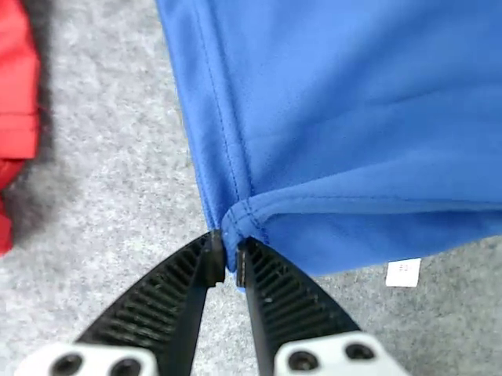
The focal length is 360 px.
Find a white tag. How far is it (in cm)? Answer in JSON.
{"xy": [403, 272], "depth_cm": 16.1}
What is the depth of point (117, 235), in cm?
16.5
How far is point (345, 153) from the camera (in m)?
0.141
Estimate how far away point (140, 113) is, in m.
0.150
